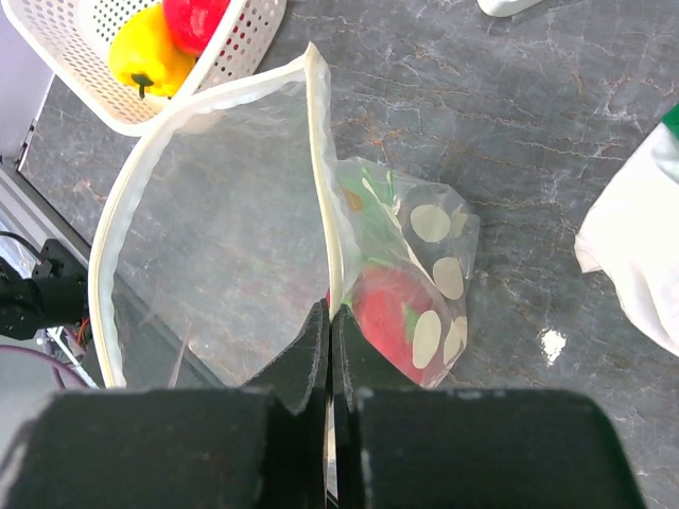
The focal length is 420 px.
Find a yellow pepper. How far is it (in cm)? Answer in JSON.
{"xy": [144, 60], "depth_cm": 40.2}
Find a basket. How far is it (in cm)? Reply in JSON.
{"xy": [71, 32], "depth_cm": 51.1}
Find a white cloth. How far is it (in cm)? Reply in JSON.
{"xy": [628, 235], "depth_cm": 28.1}
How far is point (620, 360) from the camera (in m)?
0.30
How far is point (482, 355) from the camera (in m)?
0.34
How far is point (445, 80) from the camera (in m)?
0.35
